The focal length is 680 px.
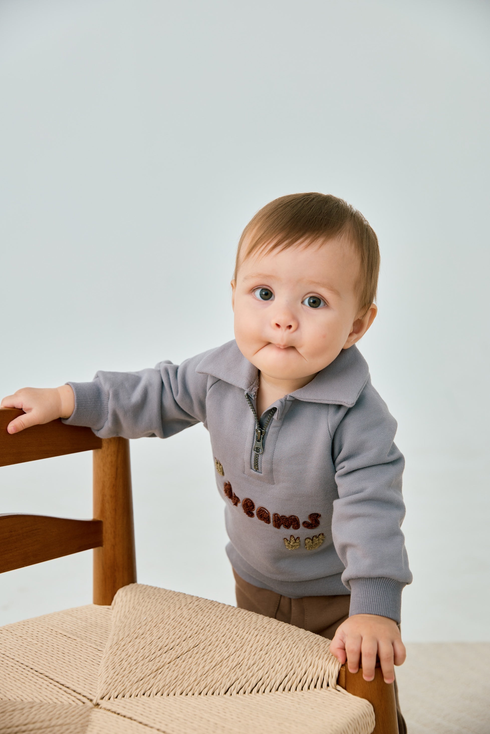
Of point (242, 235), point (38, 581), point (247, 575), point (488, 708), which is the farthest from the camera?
point (38, 581)

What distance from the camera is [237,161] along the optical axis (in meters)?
1.80

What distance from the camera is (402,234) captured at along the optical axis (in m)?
1.81

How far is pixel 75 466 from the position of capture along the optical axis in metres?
1.86

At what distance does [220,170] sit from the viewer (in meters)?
1.80

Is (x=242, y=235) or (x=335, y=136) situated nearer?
(x=242, y=235)

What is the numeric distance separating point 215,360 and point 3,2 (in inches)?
62.5

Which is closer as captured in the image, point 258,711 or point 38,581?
point 258,711

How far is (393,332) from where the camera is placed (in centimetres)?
185

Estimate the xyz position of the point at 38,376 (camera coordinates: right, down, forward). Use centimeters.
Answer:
(-53, 2, 176)

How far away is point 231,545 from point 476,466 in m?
1.11

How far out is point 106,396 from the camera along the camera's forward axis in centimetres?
74

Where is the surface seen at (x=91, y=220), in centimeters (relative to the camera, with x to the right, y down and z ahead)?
(-41, -39, 180)

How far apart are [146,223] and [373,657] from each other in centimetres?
144

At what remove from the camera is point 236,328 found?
0.68 m

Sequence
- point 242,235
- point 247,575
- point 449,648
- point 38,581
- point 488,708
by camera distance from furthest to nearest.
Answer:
point 38,581
point 449,648
point 488,708
point 247,575
point 242,235

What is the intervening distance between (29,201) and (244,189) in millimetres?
569

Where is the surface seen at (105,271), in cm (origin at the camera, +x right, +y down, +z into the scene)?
(-37, -25, 179)

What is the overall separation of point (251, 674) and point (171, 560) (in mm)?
1082

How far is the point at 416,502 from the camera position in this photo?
5.78ft

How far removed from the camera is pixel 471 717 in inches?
42.8

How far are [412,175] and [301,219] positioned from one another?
4.24 ft

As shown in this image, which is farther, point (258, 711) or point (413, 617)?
point (413, 617)
